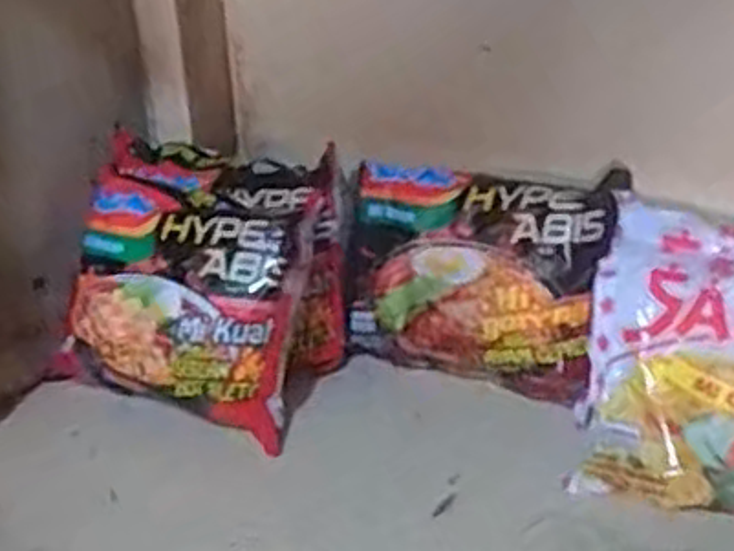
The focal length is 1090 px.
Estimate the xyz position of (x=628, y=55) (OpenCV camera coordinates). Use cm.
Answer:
(11.5, -9.7, 48.6)

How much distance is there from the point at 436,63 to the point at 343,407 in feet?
0.56

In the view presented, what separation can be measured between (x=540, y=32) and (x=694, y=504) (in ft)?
0.70

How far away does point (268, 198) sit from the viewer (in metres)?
0.52

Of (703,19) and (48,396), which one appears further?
(48,396)

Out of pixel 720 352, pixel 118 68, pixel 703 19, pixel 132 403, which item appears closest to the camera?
pixel 720 352

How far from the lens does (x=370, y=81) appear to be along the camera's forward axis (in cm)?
54.8

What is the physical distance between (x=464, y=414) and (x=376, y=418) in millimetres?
40

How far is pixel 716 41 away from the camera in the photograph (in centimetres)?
47.0

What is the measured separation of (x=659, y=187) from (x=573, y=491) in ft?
0.47

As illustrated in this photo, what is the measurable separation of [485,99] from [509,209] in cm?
6.1

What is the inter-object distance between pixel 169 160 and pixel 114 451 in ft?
0.52

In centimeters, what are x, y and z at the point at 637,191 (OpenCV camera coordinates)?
(11.9, -3.7, 48.8)

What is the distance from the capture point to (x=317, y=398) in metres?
0.52

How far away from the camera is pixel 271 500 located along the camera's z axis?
1.477 ft

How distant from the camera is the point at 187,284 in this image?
0.49 metres

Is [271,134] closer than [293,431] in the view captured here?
No

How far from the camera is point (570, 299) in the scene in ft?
1.57

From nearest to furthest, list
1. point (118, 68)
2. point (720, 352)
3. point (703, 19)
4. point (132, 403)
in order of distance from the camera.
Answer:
point (720, 352), point (703, 19), point (132, 403), point (118, 68)

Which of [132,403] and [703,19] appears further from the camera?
[132,403]

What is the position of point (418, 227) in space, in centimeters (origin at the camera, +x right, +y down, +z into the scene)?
(2.4, -2.2, 51.6)

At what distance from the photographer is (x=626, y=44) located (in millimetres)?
484

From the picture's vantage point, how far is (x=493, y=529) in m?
0.43
